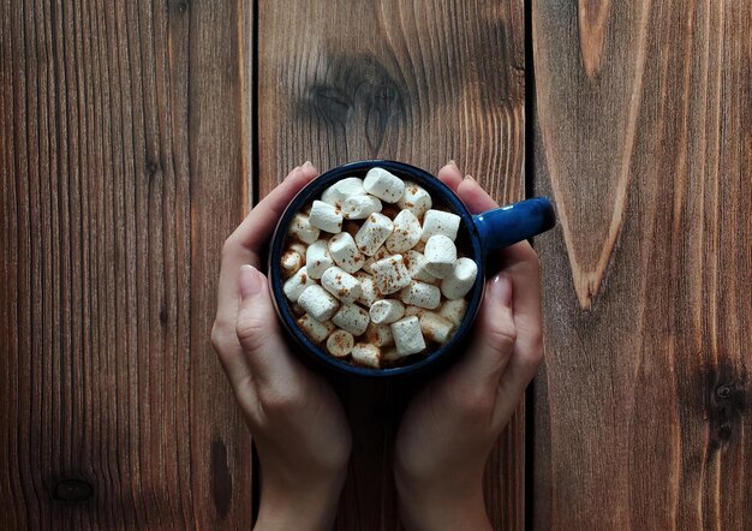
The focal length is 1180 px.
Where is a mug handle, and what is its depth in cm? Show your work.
Position in the image: (514, 222)
Endpoints: (478, 234), (554, 209)
Size in the image = √((554 - 478)² + (234 - 209)²) = 80 px
Real size ≈ 3.0 cm
Distance = focal length · real size / size in the image = 1180 · 3.0 / 80 = 44.2 cm
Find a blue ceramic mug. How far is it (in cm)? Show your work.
Position in the image: (467, 239)
Endpoints: (275, 302), (551, 208)
Size in the image = √((551 - 275)² + (302 - 208)²) = 292 px
Real size ≈ 11.1 cm
Distance = focal length · real size / size in the image = 1180 · 11.1 / 292 = 44.9 cm
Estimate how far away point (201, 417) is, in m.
0.523
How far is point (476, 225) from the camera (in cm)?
44.4
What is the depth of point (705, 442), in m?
0.525
